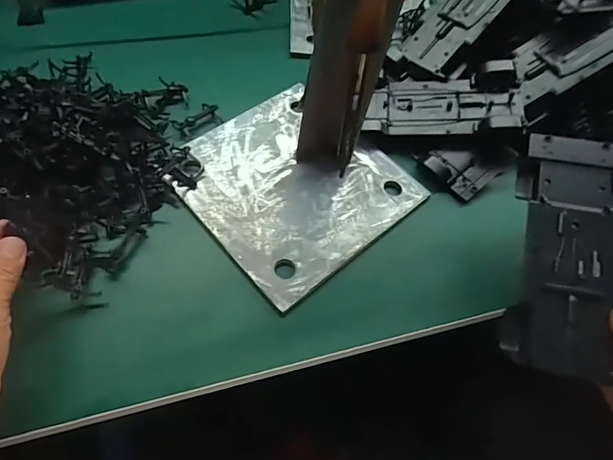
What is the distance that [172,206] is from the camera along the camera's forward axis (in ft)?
1.280

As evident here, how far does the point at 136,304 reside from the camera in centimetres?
34.3

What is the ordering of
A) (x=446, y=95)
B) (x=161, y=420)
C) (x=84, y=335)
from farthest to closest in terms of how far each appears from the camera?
(x=161, y=420) > (x=446, y=95) > (x=84, y=335)

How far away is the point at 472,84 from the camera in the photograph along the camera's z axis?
1.508ft

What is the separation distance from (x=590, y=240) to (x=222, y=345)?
0.978 feet

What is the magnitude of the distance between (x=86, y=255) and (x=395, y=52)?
1.280 feet

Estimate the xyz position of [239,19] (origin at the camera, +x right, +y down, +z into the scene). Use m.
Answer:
(-0.090, -0.282, 0.562)

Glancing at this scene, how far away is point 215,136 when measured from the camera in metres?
0.432

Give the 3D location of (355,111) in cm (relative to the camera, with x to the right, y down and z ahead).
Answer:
(3.6, -8.9, 32.2)

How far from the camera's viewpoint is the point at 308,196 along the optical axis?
408 mm

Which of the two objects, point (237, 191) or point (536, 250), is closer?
point (536, 250)

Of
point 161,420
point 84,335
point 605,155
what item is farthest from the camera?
point 161,420

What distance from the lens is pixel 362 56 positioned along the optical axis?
298 mm

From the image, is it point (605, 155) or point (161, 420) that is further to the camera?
point (161, 420)

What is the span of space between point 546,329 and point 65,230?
1.270ft

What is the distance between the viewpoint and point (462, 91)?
46.1 cm

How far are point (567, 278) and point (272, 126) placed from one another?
29.8 cm

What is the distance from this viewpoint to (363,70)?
0.992 feet

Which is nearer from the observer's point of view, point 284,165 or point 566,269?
point 566,269

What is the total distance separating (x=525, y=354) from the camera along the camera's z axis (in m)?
0.331

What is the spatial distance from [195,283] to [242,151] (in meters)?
0.146

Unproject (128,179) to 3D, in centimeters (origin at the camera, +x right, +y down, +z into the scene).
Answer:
(-16.4, -4.6, 37.9)

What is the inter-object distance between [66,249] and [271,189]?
0.613ft
